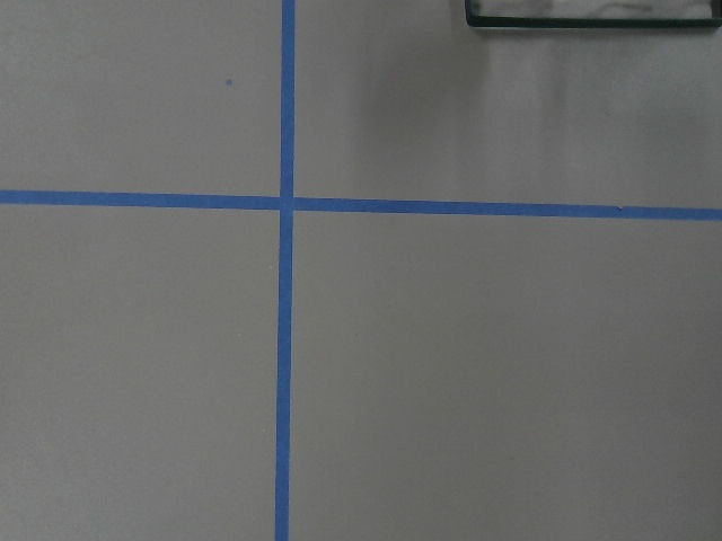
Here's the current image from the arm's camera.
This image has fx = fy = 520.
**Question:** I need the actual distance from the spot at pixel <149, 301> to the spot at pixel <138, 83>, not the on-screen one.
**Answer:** Roughly 16.2 centimeters

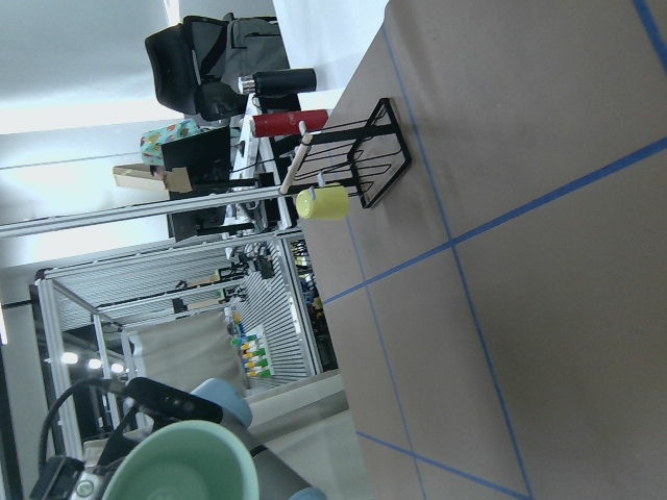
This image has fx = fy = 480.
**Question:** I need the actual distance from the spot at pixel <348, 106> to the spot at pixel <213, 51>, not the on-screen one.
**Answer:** Roughly 170.0 centimeters

